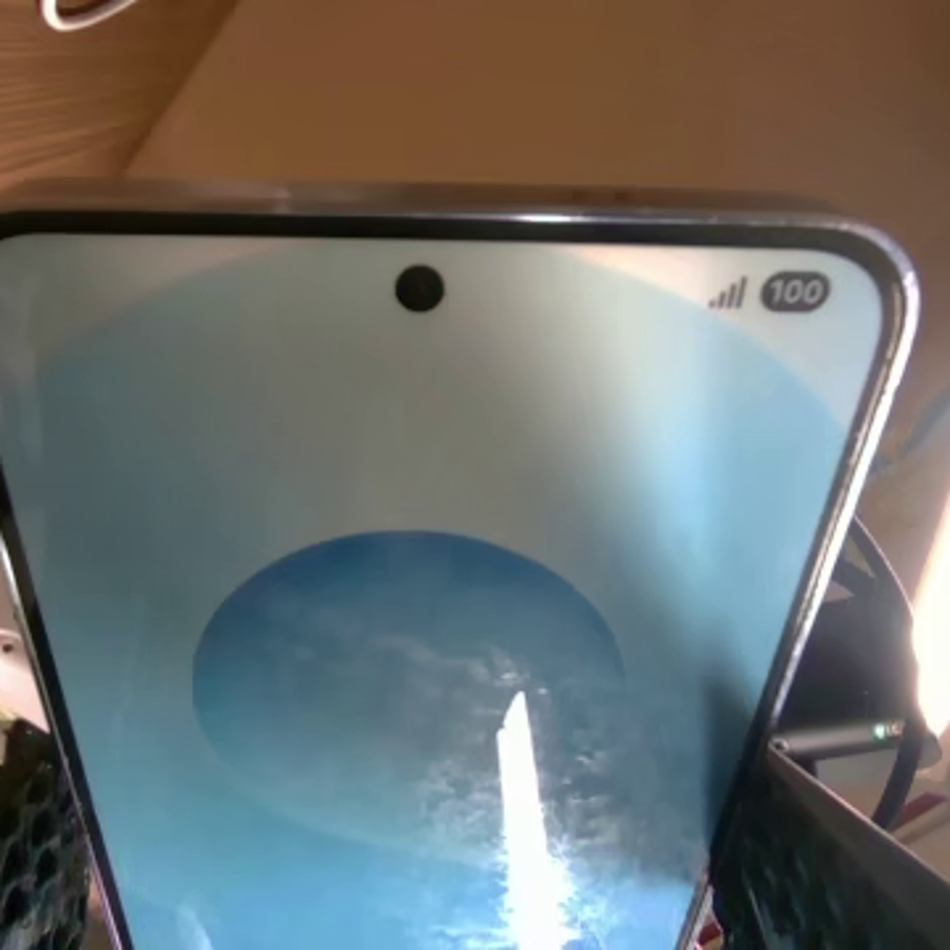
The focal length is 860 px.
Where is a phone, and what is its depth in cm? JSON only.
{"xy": [423, 439], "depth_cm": 6.5}
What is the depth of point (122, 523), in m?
0.069
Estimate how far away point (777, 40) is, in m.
0.749
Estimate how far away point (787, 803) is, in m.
0.076
